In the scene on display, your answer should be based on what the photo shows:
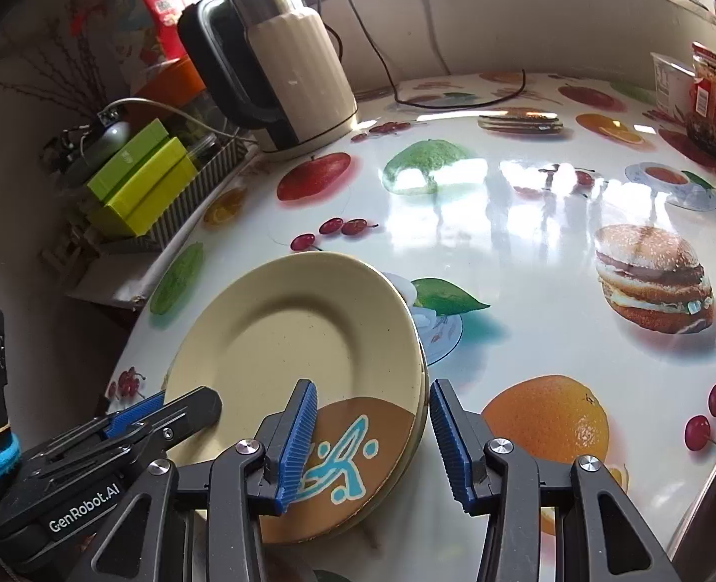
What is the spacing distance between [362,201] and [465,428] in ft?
0.645

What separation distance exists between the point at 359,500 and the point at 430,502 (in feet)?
0.128

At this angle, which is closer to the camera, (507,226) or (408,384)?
(408,384)

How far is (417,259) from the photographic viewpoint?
18.3cm

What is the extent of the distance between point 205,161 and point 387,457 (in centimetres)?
50.4

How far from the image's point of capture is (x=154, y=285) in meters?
0.334

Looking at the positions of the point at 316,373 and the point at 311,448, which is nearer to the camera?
the point at 311,448

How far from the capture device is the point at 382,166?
263mm

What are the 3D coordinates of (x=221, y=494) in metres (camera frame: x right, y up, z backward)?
(-0.033, -0.047, -0.055)

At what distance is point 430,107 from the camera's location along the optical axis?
0.318m

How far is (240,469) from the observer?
0.064 meters

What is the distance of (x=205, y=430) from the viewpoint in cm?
13.4

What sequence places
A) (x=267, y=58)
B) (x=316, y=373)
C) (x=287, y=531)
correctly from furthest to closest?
1. (x=267, y=58)
2. (x=316, y=373)
3. (x=287, y=531)

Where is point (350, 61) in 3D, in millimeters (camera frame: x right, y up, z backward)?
(-18, 416, -441)

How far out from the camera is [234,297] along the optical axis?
6.80 inches

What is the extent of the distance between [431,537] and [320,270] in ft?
0.446

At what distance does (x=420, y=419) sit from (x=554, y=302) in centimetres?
9.5

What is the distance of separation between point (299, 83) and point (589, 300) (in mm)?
337

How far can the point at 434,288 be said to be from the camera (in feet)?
0.548

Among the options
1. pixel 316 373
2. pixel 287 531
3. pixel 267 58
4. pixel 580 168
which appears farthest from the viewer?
pixel 267 58

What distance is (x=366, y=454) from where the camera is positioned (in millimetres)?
98

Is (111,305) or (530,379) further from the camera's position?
(111,305)

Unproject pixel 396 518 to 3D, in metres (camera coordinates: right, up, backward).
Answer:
(0.015, -0.096, -0.103)
